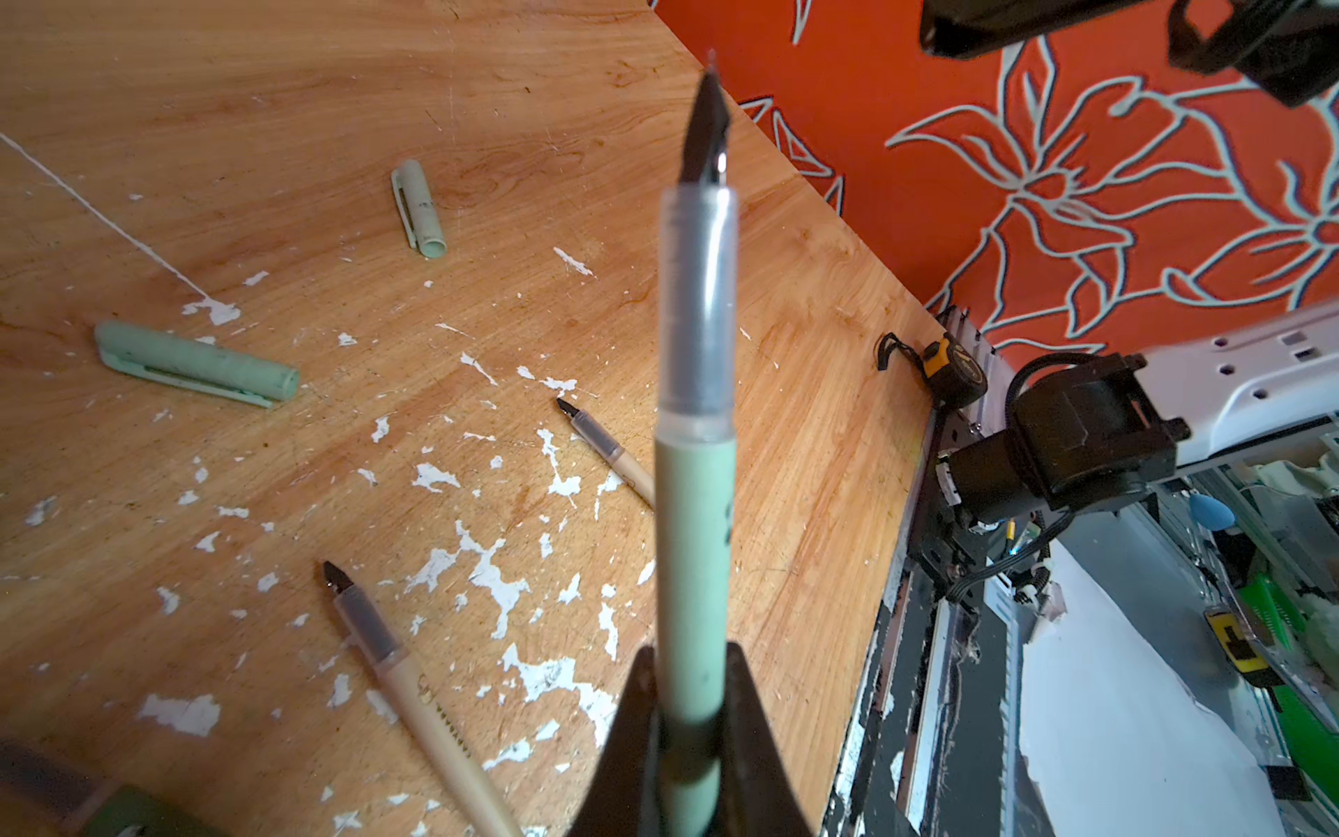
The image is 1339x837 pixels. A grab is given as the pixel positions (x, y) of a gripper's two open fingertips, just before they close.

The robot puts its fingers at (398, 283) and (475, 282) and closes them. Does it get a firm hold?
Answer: No

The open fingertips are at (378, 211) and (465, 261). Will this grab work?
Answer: No

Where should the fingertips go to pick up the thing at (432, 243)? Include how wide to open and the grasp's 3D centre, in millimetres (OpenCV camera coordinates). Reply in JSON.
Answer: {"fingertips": [[374, 210], [450, 213]], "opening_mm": 38, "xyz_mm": [-149, -99, 262]}

